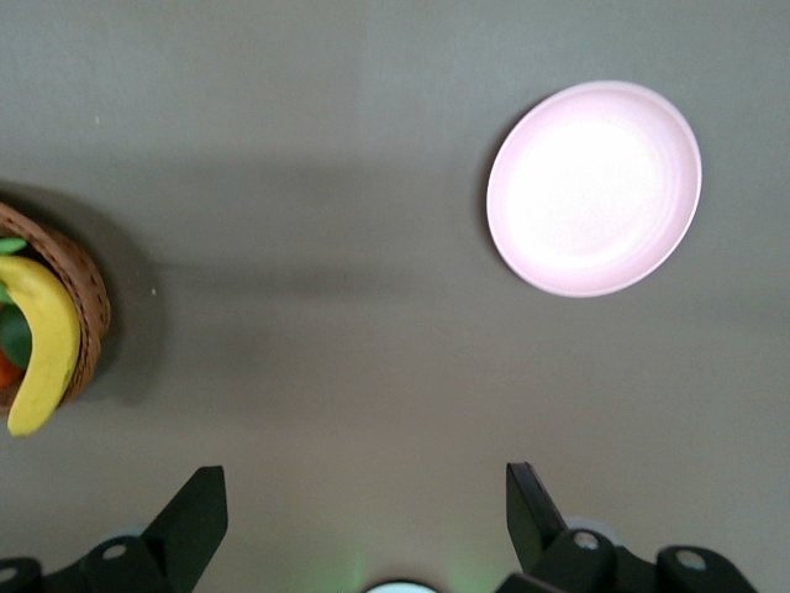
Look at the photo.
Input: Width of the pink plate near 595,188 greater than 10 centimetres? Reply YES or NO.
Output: YES.
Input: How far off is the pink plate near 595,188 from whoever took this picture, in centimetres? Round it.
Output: Approximately 46 centimetres.
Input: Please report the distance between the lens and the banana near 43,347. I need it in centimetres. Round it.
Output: 44 centimetres from the camera.
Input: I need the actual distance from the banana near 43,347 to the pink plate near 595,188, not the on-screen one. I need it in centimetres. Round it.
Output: ~54 centimetres
